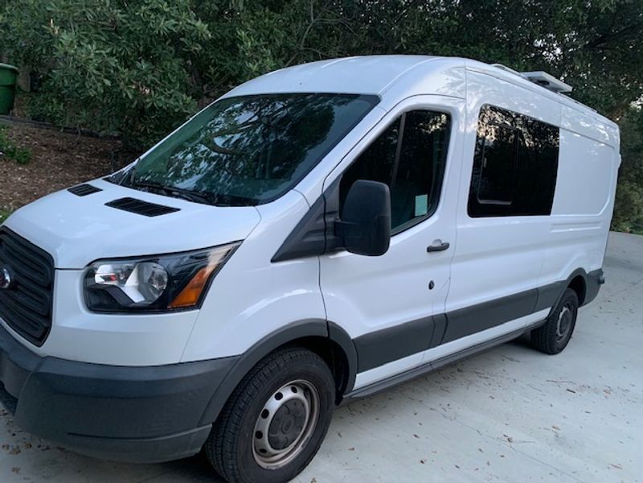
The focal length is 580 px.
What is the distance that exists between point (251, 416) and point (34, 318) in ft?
3.49

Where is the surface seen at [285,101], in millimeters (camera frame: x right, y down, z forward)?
(-218, -849, 3520)

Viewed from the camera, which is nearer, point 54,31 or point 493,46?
point 54,31

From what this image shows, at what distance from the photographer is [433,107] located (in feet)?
11.5

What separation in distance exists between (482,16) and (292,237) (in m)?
7.30

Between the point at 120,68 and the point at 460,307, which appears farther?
the point at 120,68

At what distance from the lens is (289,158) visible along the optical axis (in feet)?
10.1

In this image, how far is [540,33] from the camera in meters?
8.80

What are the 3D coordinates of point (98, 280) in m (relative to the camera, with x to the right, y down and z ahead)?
(-0.92, 0.16, 2.38)

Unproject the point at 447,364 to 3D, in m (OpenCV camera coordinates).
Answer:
(0.87, 0.84, 3.98)

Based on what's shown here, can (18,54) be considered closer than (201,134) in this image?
No

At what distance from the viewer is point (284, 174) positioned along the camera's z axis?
9.75ft

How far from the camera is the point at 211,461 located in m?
2.75

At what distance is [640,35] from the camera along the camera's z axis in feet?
34.3

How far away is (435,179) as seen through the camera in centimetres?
358

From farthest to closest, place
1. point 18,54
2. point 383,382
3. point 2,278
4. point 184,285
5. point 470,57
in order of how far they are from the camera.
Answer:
point 470,57
point 18,54
point 383,382
point 2,278
point 184,285

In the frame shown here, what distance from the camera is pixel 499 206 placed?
4.14 meters

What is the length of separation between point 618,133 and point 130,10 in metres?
5.30

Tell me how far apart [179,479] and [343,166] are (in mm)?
1813

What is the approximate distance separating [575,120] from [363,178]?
3.04m

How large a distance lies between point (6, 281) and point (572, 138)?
4594mm

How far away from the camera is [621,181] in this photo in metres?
21.6

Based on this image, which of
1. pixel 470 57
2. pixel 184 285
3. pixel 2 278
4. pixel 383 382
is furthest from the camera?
pixel 470 57
